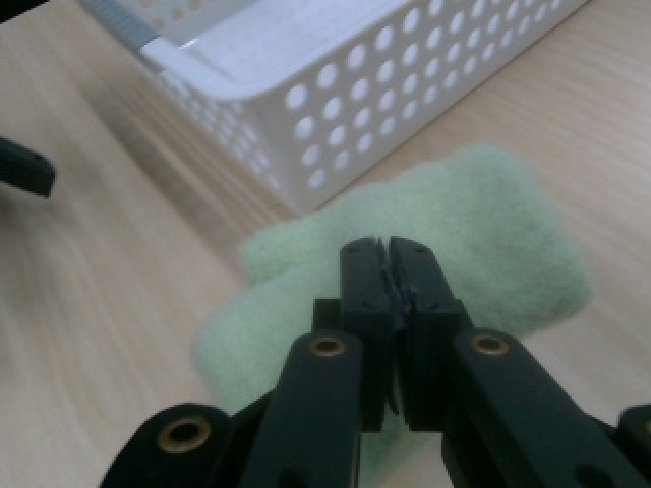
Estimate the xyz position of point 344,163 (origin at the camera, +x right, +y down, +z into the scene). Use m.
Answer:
(0.009, -0.038, 0.209)

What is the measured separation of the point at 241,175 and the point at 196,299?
2.94 inches

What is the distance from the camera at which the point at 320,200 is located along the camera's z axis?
21.5 cm

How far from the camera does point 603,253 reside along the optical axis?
18.3 cm

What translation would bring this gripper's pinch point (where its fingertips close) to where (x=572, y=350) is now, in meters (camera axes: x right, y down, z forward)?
(0.082, 0.034, 0.053)

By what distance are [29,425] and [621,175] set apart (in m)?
0.28

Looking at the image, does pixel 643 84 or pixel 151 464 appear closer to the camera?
pixel 151 464

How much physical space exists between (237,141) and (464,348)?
0.17m

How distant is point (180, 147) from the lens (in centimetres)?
26.5

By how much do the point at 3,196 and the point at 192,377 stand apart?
180mm

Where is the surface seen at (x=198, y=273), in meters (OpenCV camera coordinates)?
(-0.061, 0.014, 0.214)

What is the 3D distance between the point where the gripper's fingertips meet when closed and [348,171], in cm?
11.2

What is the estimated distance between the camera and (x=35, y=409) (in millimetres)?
191

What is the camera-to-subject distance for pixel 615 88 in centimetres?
23.1

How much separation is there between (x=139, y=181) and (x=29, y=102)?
0.448ft

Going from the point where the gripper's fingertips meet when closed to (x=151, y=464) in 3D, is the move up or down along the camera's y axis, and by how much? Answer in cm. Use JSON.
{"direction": "down", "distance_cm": 1.9}

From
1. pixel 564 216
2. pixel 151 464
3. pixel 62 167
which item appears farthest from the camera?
pixel 62 167

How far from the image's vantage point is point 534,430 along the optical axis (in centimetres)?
5.1

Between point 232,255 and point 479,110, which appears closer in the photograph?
point 232,255

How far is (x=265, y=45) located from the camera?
0.31 meters

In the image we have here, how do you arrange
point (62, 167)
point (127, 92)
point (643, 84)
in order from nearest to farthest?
1. point (643, 84)
2. point (62, 167)
3. point (127, 92)

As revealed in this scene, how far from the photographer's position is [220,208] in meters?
0.23

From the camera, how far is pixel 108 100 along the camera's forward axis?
0.30 metres

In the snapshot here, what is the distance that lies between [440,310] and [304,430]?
3.2cm

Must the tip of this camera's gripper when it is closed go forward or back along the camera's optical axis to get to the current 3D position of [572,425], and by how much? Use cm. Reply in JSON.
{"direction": "back", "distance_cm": 6.0}

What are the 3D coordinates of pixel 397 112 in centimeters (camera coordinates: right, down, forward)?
(3.5, -6.3, 21.1)
